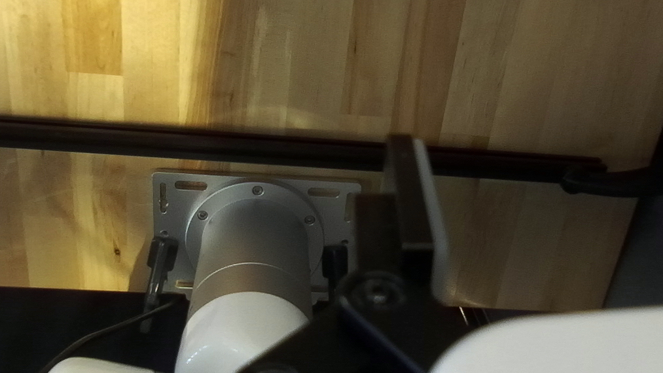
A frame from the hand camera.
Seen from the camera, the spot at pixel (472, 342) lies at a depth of 0.08 metres.
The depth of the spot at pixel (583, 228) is 0.67 metres.
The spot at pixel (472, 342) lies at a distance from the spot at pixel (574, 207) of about 0.62 metres.
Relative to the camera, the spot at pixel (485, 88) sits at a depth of 0.60 metres.
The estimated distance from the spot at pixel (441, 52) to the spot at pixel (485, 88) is 0.05 metres.
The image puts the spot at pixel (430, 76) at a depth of 0.59 metres.
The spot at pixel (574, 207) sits 0.66 metres from the camera.
